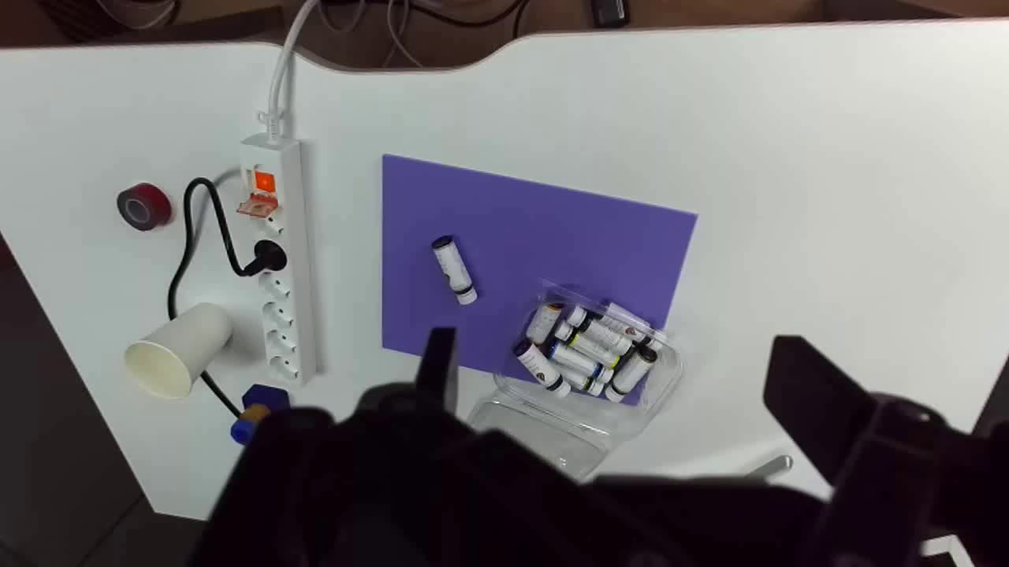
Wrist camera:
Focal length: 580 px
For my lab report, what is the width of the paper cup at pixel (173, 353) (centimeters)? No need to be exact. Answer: 8 cm.
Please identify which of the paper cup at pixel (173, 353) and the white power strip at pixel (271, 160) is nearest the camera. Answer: The white power strip.
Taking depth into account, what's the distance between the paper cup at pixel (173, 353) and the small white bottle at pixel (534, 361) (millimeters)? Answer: 446 mm.
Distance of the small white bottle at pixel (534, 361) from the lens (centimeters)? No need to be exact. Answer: 66 cm.
